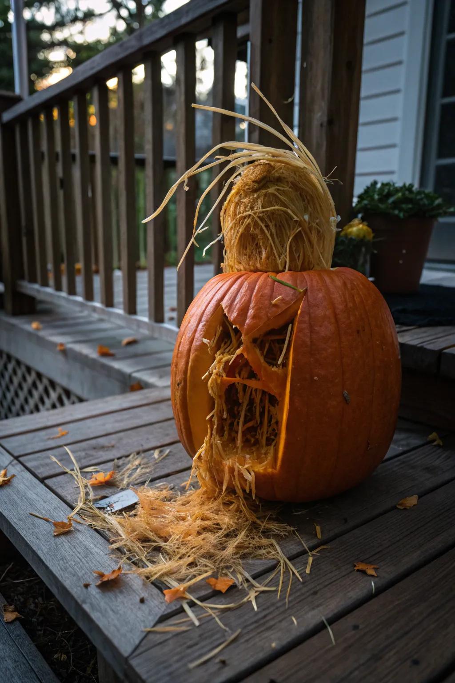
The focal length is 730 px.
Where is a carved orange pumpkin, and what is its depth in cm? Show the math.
Pixel: (288, 380)
Edge pixels: (280, 274), (296, 499)
Size in pixels = √((296 - 280)² + (499 - 274)²) = 226 px
True size ≈ 36.2 cm
Distance from the camera = focal length × true size / size in pixels = 730 × 36.2 / 226 = 116.9 cm
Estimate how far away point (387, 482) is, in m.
1.28
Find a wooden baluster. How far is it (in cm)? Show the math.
Pixel: (181, 166)
Edge pixels: (179, 322), (185, 35)
Size in pixels = √((185 - 179)² + (322 - 35)²) = 287 px
True size ≈ 69.0 cm
Distance from the camera = focal length × true size / size in pixels = 730 × 69.0 / 287 = 175.5 cm
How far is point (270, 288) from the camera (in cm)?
116.2
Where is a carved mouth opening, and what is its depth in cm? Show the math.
Pixel: (244, 393)
Edge pixels: (240, 332), (240, 463)
Size in pixels = 463 - 332 = 131 px
True size ≈ 21.5 cm
Distance from the camera = focal length × true size / size in pixels = 730 × 21.5 / 131 = 119.8 cm
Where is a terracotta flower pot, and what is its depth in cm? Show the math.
Pixel: (398, 251)
Edge pixels: (393, 292), (402, 218)
Size in pixels = √((402 - 393)² + (292 - 218)²) = 75 px
True size ≈ 18.8 cm
Distance from the camera = focal length × true size / size in pixels = 730 × 18.8 / 75 = 183.0 cm
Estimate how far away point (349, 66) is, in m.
1.52
